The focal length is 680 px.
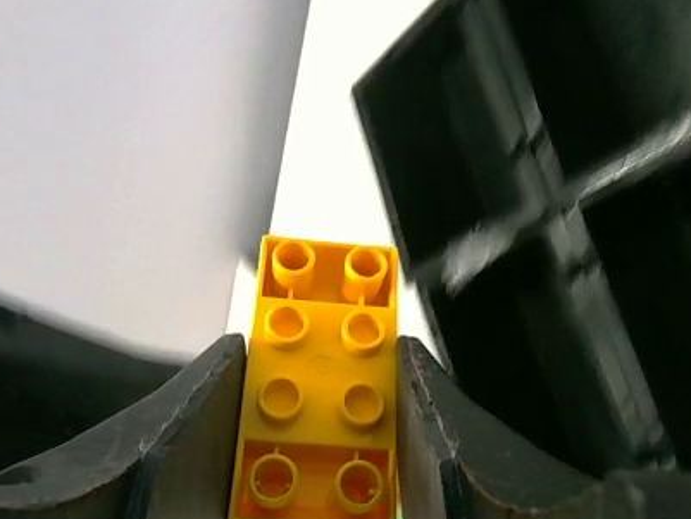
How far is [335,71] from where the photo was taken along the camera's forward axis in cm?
59.6

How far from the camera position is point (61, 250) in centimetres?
65.6

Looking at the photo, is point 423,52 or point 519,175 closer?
point 519,175

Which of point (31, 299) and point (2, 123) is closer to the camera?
point (2, 123)

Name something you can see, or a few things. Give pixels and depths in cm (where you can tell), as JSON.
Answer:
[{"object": "black plastic tray", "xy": [607, 149]}, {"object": "studded orange-yellow brick", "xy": [319, 354], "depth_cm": 14.2}]

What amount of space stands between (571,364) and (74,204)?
468 millimetres

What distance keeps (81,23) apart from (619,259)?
0.463 metres

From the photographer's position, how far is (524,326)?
1.449ft

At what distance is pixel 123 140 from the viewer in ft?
2.070

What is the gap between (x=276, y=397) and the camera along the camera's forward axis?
13.7 cm

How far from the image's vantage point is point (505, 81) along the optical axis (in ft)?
1.108

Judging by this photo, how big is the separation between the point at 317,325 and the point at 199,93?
550 millimetres

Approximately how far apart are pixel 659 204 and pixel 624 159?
64mm

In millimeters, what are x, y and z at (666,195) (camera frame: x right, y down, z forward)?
(158, -31, 332)

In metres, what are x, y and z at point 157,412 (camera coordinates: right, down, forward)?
(-0.027, 0.022, 0.098)

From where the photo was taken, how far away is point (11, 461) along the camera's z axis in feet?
0.669

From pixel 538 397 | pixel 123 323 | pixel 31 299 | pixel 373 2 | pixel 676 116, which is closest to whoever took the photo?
pixel 676 116

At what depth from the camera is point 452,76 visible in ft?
1.557
